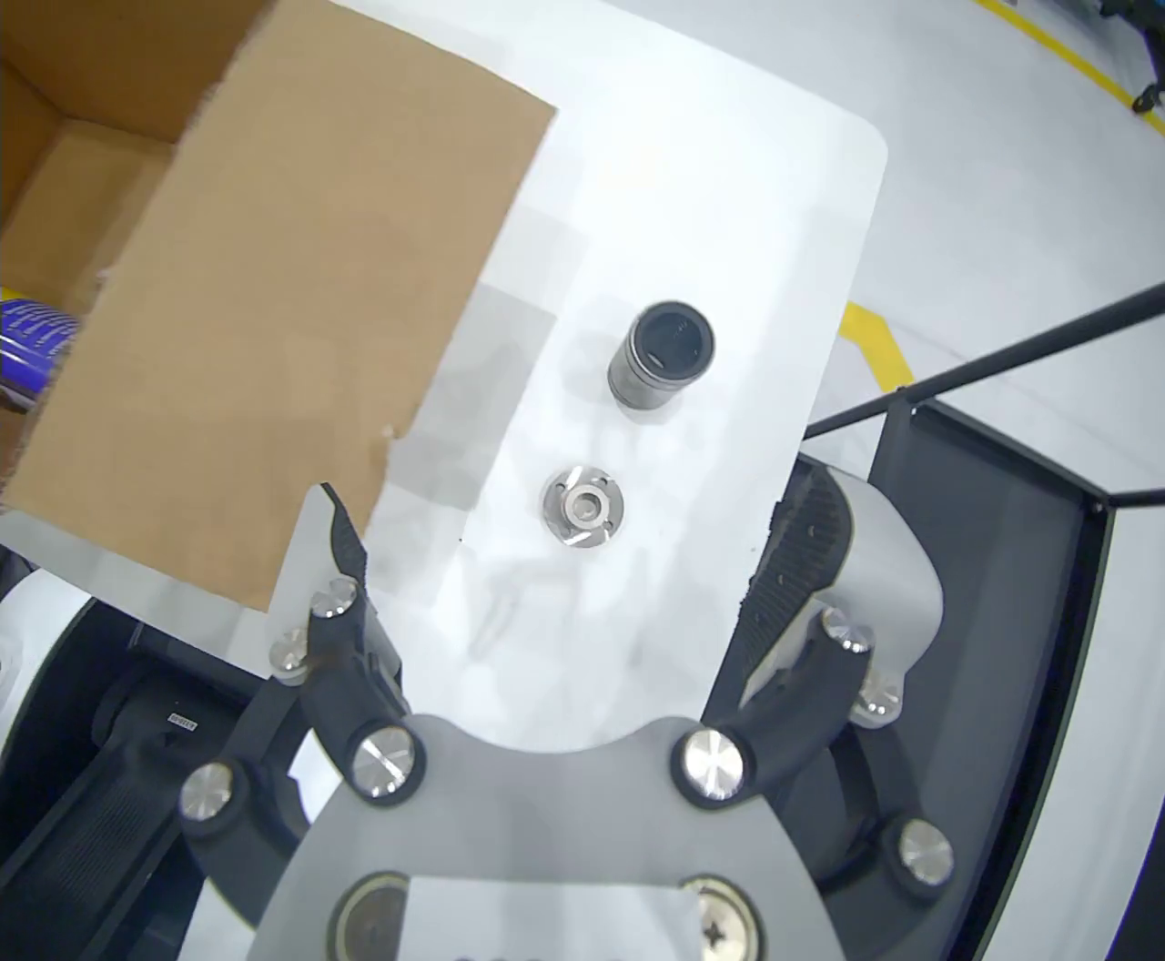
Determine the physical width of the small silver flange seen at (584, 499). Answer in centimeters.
5.6 cm
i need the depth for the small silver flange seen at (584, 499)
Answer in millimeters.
306 mm
